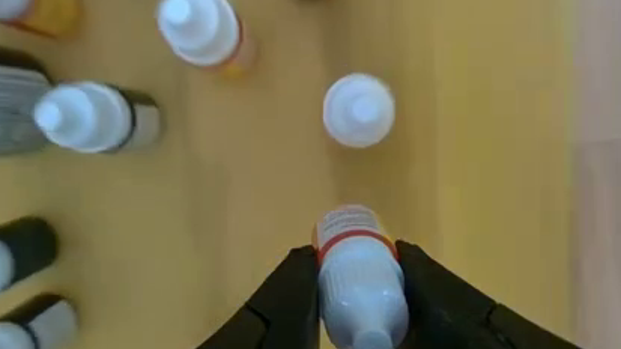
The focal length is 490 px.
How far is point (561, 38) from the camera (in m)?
0.146
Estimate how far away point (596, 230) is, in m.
0.152
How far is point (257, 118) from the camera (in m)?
0.153
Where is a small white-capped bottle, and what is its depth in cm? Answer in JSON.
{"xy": [357, 106], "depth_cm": 10.8}
